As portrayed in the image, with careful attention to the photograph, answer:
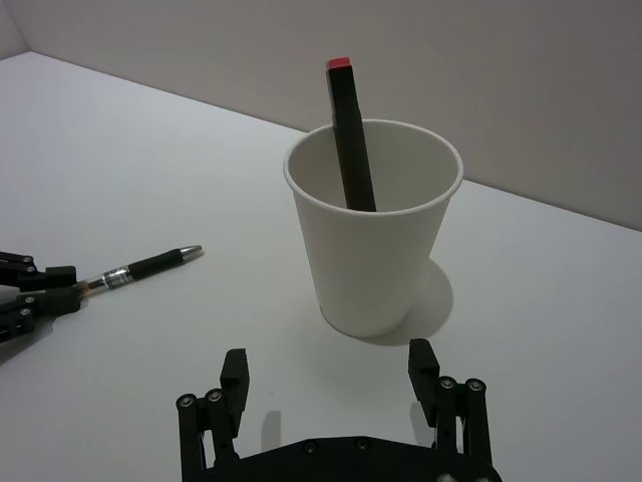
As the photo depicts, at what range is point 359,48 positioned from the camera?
1.214 ft

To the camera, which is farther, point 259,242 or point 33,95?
point 33,95

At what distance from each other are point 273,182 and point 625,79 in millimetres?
294

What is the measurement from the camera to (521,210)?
348 mm

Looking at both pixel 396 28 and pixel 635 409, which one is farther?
pixel 396 28

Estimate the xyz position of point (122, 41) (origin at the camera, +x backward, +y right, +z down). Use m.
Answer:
(-0.540, -0.269, -0.276)

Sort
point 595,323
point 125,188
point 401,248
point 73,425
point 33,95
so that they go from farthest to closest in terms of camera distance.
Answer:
1. point 33,95
2. point 125,188
3. point 595,323
4. point 73,425
5. point 401,248

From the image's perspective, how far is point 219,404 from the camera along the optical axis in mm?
139

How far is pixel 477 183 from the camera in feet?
1.279

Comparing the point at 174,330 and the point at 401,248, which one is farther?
the point at 174,330

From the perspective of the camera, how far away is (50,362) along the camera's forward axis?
25.9 centimetres

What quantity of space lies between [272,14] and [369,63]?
0.380 ft

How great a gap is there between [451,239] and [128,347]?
0.850ft

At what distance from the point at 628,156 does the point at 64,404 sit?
0.432 metres

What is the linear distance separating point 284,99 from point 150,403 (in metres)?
0.349

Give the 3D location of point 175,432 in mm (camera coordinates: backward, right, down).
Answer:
(-225, -82, 110)

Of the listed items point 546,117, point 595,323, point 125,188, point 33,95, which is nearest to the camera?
point 595,323

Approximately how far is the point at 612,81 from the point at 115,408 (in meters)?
0.396

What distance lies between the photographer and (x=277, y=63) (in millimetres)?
433

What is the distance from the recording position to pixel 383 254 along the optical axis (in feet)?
0.617

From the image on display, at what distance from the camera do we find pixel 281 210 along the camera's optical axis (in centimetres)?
36.9

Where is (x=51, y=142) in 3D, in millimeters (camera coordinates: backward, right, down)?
(-473, -322, -120)

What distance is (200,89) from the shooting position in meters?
0.522
